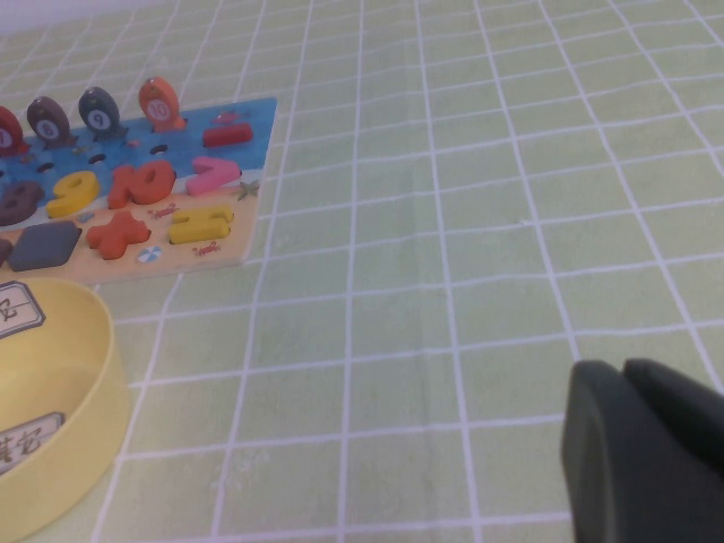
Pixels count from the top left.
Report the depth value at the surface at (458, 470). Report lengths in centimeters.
The camera is 26.3 centimeters from the surface at (458, 470).
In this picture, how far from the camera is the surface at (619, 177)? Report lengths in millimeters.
The surface at (619, 177) sits about 372 millimeters away.
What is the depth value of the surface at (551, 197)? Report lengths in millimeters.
373 millimeters from the camera.
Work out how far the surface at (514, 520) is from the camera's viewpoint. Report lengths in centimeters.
I'd say 24.3 centimeters.
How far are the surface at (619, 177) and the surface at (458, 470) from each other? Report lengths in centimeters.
~19.8 centimeters
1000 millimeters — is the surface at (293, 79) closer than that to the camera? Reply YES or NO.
YES
